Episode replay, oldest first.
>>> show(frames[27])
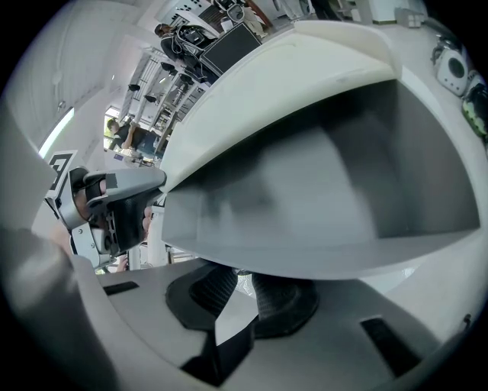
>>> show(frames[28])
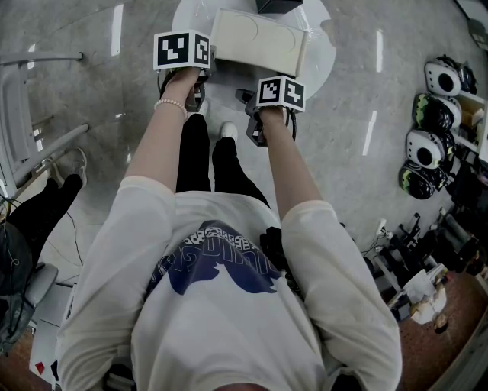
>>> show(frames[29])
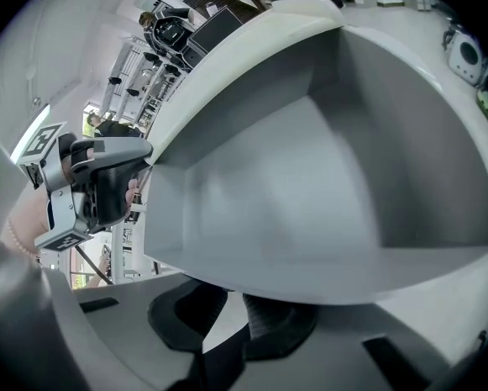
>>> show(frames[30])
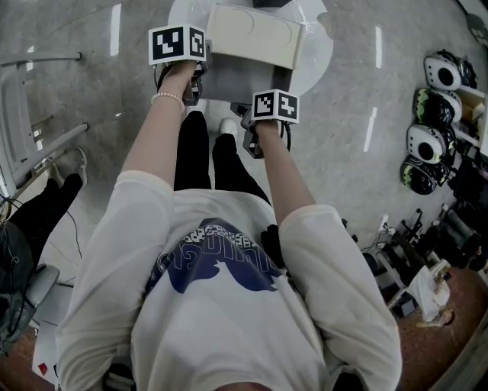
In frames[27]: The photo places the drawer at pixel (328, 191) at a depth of nine centimetres.
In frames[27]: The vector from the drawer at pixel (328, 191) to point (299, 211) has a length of three centimetres.
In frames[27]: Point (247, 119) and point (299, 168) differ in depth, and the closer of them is point (247, 119).
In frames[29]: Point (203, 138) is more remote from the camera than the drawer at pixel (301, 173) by five centimetres.
